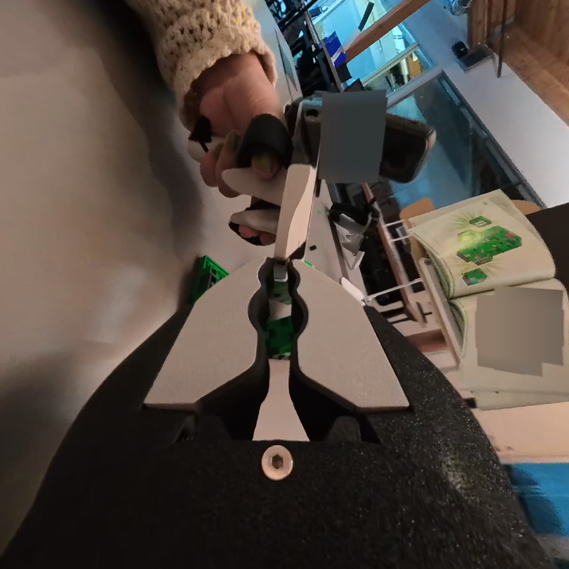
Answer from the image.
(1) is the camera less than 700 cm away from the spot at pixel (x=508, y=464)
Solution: yes
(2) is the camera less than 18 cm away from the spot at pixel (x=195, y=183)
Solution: no
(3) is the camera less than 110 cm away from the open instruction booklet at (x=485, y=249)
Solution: yes
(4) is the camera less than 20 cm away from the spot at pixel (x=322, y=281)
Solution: yes
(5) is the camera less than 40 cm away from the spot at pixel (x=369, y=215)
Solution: no
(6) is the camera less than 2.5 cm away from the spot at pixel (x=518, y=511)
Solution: no
